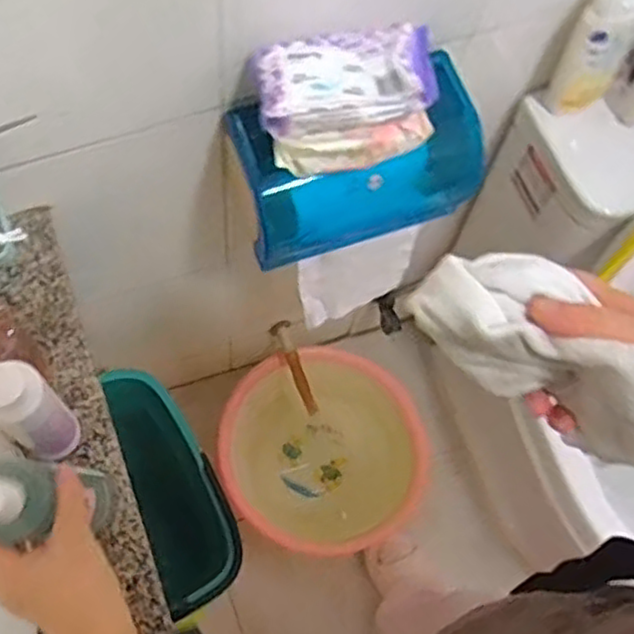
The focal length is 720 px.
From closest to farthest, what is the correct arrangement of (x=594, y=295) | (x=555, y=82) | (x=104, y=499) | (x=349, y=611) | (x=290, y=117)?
(x=594, y=295) → (x=104, y=499) → (x=290, y=117) → (x=555, y=82) → (x=349, y=611)

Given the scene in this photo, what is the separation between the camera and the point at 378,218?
77.6 cm

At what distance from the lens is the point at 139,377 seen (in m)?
1.021

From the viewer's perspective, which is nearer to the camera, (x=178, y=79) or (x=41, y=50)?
(x=41, y=50)

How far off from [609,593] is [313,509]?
3.224ft

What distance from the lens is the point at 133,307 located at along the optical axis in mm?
1206

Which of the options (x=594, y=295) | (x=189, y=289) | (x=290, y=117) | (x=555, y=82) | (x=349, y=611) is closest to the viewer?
(x=594, y=295)

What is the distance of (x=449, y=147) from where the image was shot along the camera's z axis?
2.470ft

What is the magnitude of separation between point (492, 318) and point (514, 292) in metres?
0.018

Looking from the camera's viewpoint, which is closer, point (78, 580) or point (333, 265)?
point (78, 580)

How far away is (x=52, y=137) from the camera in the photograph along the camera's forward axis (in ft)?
2.077

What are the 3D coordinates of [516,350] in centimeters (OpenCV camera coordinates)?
(10.5, 2.0, 40.3)

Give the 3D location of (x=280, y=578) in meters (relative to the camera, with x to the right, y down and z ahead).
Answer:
(-0.072, 0.512, 1.370)

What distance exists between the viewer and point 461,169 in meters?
0.761

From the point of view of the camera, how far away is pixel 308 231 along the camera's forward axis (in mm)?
748

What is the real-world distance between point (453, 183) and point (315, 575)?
876 millimetres

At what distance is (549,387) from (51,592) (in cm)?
32.5

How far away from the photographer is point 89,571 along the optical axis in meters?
0.440

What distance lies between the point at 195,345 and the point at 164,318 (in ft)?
0.265

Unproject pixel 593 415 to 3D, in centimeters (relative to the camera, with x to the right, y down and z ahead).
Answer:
(15.8, 5.9, 43.9)

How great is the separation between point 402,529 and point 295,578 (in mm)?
237

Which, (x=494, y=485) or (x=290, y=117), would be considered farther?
(x=494, y=485)

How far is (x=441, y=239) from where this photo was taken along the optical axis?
3.852ft
